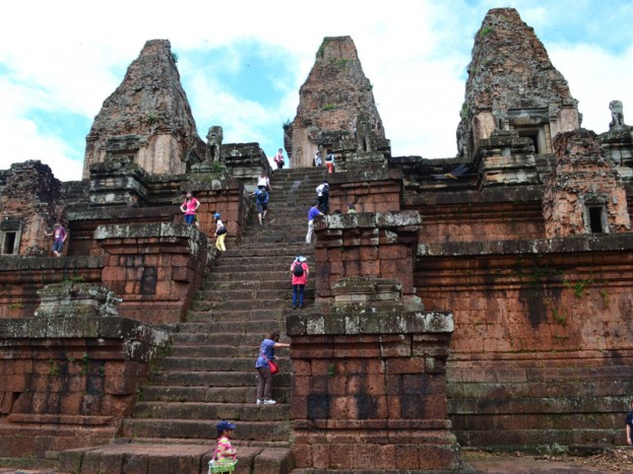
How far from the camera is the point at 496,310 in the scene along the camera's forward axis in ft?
27.3

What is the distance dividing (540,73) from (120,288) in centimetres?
1501

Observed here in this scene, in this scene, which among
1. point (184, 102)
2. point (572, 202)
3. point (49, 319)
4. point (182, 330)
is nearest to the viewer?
point (49, 319)

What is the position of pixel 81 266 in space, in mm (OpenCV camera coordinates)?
(-3771, 474, 9180)

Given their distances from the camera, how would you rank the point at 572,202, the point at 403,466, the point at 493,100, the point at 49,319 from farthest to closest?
the point at 493,100, the point at 572,202, the point at 49,319, the point at 403,466

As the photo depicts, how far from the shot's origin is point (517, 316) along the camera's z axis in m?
8.27

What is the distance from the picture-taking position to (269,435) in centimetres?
608

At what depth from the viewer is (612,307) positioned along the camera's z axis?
8.17m

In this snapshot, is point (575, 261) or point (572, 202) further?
point (572, 202)

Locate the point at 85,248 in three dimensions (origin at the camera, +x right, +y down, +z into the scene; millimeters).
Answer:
(-5175, 251, 12821)

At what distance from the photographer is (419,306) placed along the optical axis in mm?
7214

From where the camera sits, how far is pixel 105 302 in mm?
6872

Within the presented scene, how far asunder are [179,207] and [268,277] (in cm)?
349

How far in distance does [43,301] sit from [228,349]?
231 centimetres

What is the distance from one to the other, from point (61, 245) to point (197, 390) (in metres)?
6.86

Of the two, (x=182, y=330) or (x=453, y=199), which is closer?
(x=182, y=330)

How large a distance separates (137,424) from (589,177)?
8.36 metres

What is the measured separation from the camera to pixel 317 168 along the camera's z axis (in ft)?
52.9

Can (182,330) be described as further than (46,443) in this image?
Yes

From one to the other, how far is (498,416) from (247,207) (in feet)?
22.8

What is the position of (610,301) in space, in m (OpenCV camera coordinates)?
(4.15, 0.92, 8.20)

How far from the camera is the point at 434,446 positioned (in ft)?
17.9

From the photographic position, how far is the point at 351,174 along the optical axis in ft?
36.2
